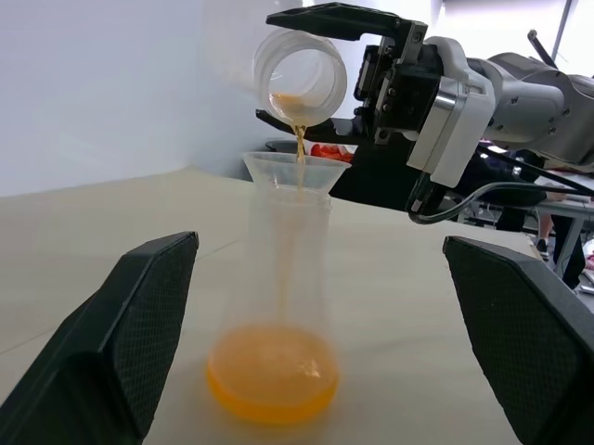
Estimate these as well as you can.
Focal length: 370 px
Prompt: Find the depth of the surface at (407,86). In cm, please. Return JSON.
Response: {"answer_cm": 19.2}

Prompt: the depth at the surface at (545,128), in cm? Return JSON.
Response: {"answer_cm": 25.1}

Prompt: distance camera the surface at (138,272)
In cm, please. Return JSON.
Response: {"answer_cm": 6.9}

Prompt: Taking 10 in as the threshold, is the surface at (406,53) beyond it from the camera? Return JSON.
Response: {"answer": false}

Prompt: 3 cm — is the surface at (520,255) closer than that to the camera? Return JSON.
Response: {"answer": false}

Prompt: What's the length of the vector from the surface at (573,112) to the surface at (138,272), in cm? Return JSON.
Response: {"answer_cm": 29.4}

